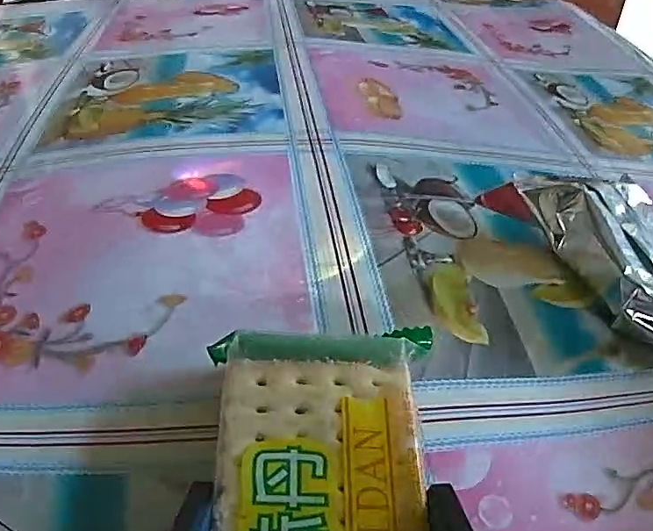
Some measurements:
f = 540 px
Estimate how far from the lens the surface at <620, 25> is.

It's roughly 168.8 centimetres from the lens.

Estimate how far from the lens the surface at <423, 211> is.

It's roughly 21.7 centimetres from the lens.

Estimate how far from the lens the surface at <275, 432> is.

It's roughly 11.5 centimetres from the lens.

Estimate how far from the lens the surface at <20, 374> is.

It's roughly 14.3 centimetres from the lens.

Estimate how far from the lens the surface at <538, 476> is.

It's roughly 13.4 centimetres from the lens.

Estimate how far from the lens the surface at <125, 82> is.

It's roughly 29.7 centimetres from the lens.

